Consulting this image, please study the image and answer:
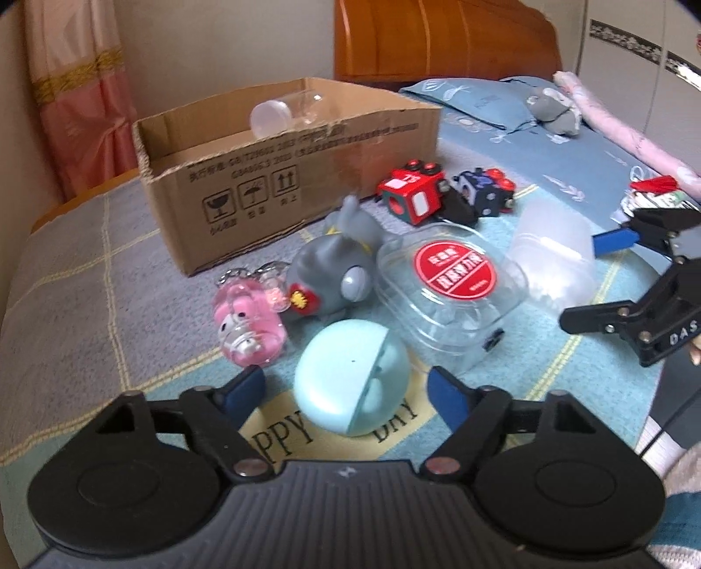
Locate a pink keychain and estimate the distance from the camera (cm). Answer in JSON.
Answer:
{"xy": [247, 324], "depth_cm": 15.2}

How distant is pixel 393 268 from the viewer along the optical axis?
159mm

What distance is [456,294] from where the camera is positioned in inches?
5.80

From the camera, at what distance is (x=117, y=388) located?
0.147 m

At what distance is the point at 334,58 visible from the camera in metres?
0.908

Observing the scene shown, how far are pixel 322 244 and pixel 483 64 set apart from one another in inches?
61.77

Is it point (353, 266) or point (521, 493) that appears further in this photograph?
point (353, 266)

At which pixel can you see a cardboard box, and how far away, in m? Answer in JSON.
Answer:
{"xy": [285, 175], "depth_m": 0.207}

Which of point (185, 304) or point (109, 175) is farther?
point (109, 175)

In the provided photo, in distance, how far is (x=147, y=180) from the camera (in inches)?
5.97

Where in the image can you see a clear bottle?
[271, 116]

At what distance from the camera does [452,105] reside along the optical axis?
88.3 cm

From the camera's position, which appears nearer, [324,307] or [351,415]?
[351,415]

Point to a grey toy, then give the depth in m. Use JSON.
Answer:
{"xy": [332, 272], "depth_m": 0.150}

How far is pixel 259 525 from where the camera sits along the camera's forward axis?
0.141 feet

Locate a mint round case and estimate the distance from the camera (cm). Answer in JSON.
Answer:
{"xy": [351, 381], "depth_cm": 13.7}

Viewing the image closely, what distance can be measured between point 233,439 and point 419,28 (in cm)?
134.8

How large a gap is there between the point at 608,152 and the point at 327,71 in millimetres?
1112

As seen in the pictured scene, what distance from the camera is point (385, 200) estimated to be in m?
0.257

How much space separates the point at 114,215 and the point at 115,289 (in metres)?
0.128

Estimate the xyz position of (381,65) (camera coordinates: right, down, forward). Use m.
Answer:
(0.119, -0.786, 0.919)

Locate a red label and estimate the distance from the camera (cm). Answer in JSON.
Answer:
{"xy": [451, 280], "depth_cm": 15.4}

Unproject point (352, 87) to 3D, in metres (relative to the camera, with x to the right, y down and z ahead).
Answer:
(0.007, -0.246, 0.332)
